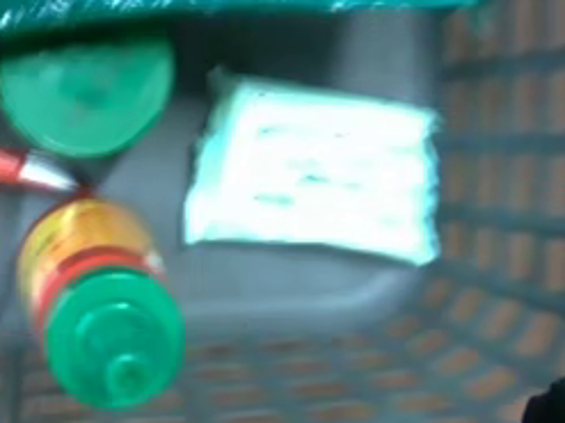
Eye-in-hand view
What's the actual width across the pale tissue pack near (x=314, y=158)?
7.2 centimeters
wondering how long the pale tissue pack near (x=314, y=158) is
11.5 centimeters
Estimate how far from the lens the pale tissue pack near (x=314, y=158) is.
34.9 centimeters
